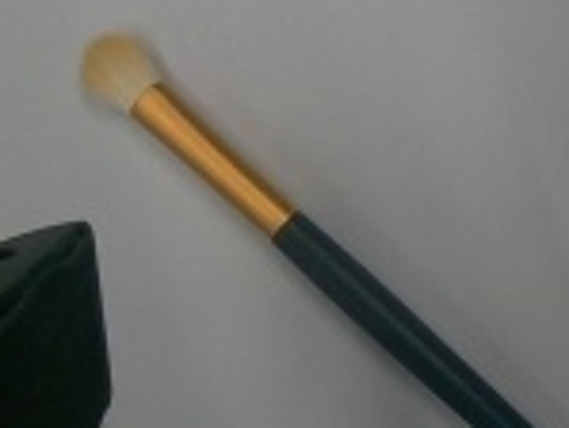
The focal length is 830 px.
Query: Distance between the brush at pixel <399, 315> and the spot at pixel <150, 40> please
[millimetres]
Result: Roughly 68 mm.
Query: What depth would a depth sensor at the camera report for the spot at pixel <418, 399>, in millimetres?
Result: Roughly 147 mm.
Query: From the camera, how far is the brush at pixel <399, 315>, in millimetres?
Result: Roughly 144 mm.
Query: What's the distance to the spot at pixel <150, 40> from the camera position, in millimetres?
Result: Roughly 157 mm.
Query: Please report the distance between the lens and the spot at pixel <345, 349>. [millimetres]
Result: Roughly 150 mm.
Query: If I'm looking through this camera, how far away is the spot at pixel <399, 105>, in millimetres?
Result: Roughly 148 mm.
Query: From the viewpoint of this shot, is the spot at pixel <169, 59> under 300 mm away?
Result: Yes.
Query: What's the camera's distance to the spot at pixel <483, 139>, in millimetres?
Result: Roughly 146 mm.
